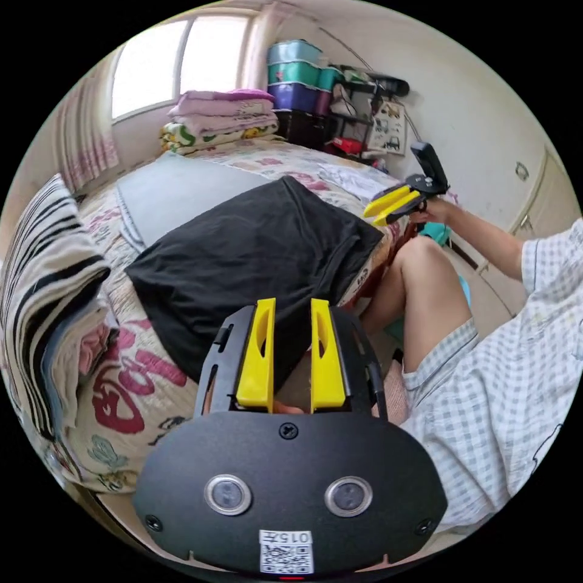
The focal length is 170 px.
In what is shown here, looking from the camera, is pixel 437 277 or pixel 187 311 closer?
pixel 187 311

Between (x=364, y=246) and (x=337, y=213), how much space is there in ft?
0.611

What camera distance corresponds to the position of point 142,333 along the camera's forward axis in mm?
277

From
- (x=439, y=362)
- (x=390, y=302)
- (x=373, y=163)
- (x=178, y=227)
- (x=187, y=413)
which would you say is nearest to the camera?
(x=187, y=413)

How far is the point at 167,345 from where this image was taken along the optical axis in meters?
0.272

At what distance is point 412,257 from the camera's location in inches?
22.17

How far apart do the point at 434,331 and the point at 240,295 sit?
57.1 centimetres

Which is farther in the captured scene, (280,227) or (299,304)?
(280,227)

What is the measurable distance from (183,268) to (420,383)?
0.756 metres

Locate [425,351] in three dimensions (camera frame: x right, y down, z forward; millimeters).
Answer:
(423, 173, 428)

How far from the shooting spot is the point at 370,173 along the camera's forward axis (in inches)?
45.31

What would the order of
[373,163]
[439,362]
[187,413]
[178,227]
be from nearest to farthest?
1. [187,413]
2. [439,362]
3. [178,227]
4. [373,163]

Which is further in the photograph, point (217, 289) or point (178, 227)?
point (178, 227)

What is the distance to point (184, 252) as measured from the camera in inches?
15.47

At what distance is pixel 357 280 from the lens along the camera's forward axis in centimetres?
43.5

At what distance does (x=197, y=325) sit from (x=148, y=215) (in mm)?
575

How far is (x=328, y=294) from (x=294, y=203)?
0.404 metres

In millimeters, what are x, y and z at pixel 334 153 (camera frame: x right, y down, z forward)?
(676, -2327, 2117)

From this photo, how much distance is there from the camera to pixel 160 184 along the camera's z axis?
0.654 m

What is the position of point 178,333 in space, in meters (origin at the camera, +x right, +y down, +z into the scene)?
(-0.227, 0.071, 0.289)

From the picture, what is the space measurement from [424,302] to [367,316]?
0.370 m

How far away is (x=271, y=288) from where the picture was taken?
0.373 metres

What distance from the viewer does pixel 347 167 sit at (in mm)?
965
